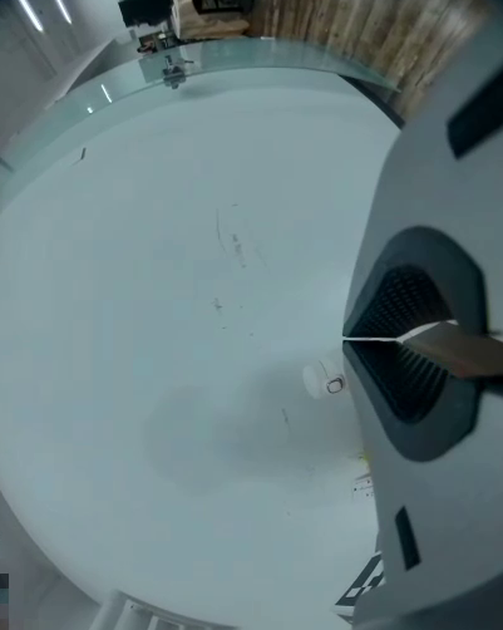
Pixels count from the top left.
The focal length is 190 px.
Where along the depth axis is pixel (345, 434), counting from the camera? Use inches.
About 13.9 inches.
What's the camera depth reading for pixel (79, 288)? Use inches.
About 14.8 inches.
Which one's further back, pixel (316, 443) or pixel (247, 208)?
Pixel (247, 208).
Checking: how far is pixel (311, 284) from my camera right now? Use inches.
About 15.6 inches.
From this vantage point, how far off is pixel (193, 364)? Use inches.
About 14.4 inches.
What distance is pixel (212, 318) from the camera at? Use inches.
About 15.0 inches.
